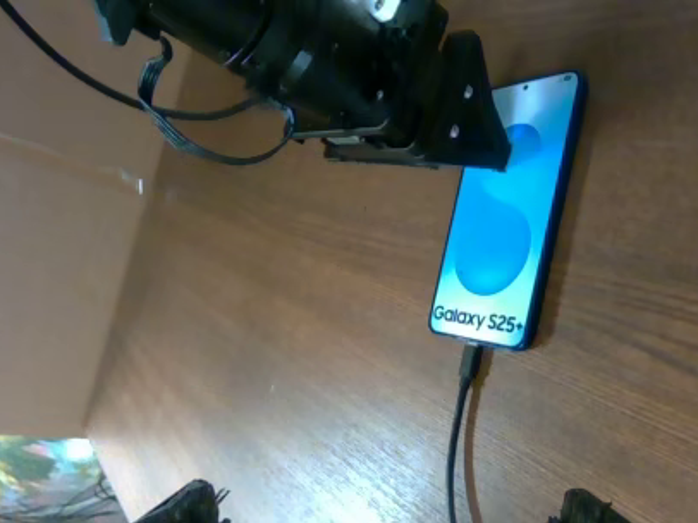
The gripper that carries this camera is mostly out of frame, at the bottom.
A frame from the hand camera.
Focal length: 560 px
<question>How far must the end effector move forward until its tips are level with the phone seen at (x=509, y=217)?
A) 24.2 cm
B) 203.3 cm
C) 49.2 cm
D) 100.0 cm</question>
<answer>A</answer>
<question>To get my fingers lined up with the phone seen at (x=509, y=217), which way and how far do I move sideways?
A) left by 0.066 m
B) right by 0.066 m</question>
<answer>B</answer>
